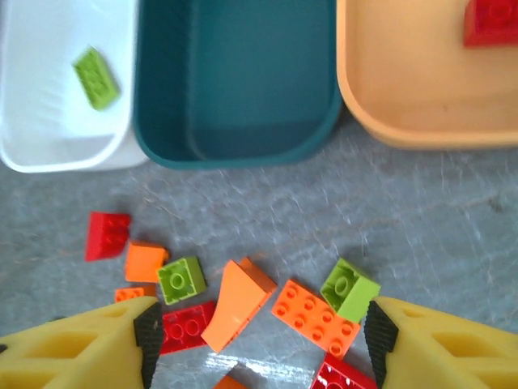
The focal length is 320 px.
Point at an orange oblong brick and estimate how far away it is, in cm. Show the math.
Position in the image: (316, 318)
Endpoints: (279, 295), (351, 343)
Size in the image = √((351 - 279)² + (343 - 295)²) = 87 px
Actual size ≈ 6.3 cm
Depth = focal length × actual size / size in the image = 320 × 6.3 / 87 = 23.2 cm
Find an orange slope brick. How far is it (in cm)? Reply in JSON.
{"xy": [239, 304], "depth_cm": 24.1}
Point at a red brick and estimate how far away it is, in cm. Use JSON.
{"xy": [493, 20], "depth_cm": 21.0}
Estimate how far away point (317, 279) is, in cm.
25.5
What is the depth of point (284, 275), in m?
0.264
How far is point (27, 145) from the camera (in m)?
0.318
